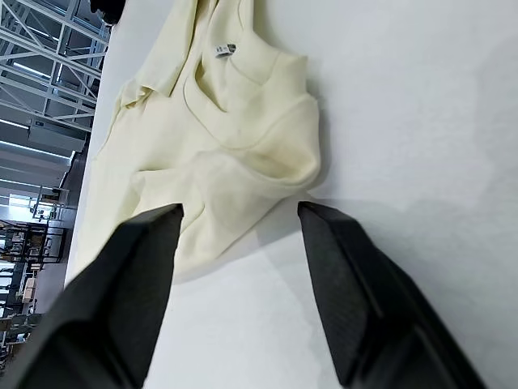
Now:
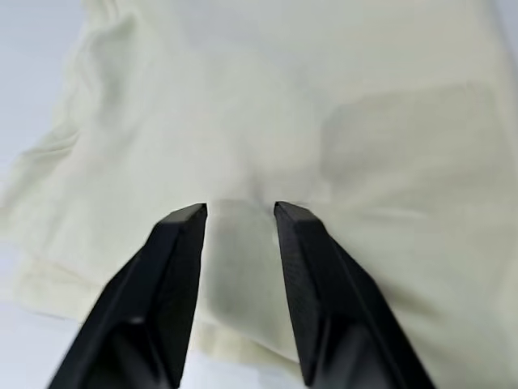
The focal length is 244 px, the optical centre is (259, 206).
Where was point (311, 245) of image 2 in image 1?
on the gripper
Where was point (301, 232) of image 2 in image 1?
on the gripper
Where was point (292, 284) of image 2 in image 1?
on the gripper
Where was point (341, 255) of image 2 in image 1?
on the gripper
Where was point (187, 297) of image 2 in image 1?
on the gripper
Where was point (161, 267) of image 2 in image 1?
on the gripper
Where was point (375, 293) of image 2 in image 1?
on the gripper
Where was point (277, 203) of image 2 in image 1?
on the gripper
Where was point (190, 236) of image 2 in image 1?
on the gripper
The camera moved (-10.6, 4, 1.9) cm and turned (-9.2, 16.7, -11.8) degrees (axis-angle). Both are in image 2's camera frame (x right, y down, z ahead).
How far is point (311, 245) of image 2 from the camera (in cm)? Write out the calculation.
Same point in image 1: it moves with the camera, so can't triangulate
Estimated depth ≈ 6.6 cm
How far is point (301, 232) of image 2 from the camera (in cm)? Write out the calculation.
Same point in image 1: it moves with the camera, so can't triangulate
Estimated depth ≈ 6.9 cm
